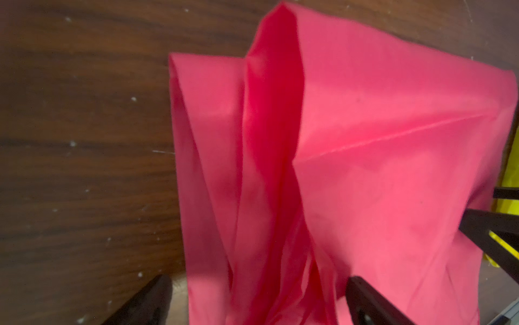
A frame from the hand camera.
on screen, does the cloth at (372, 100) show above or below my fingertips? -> above
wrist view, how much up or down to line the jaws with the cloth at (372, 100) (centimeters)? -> up by 7.9
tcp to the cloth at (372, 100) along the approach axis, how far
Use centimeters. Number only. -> 1.5
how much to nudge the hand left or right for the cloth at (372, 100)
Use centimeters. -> right by 4.5
